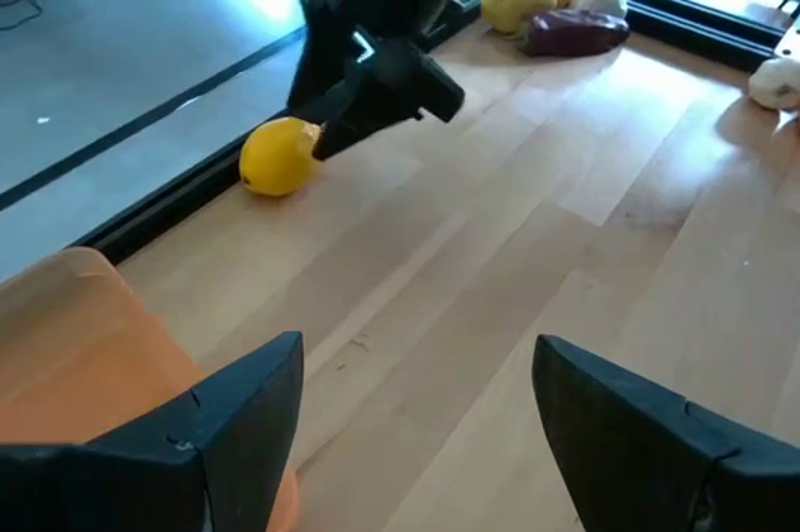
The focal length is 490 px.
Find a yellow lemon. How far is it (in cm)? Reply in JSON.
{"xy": [278, 166], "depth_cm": 34.9}
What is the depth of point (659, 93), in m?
0.474
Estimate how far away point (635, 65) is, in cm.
50.4
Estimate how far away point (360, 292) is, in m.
0.325
